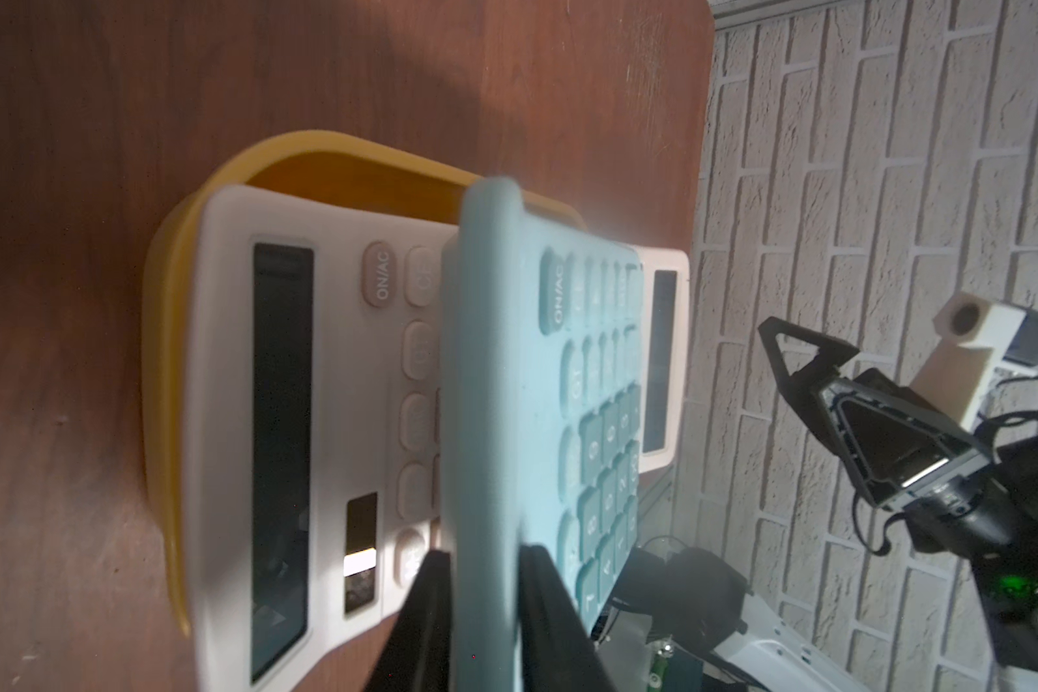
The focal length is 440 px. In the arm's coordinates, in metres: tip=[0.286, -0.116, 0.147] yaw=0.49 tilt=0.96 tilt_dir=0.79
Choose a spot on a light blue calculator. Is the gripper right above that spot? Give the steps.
Light blue calculator: at (539, 286)
Spot straight below the gripper: (349, 482)
Error right in the image ~ 0.012 m
Error up in the image ~ 0.056 m
Image right, in the arm's axes = (cos(yaw), sin(yaw)) = (cos(0.49), sin(0.49)) = (0.882, 0.471)
Image up, in the arm's axes = (-sin(yaw), cos(yaw)) = (-0.471, 0.882)
Move = error right * image right + error up * image up = 0.012 * (0.882, 0.471) + 0.056 * (-0.471, 0.882) = (-0.016, 0.055) m
Target = tip + move = (0.286, -0.116) + (-0.016, 0.055) = (0.270, -0.061) m
Length of the move = sqrt((-0.016)**2 + 0.055**2) = 0.057 m
Lined up (within 0.02 m)? 0.057 >= 0.02, so no
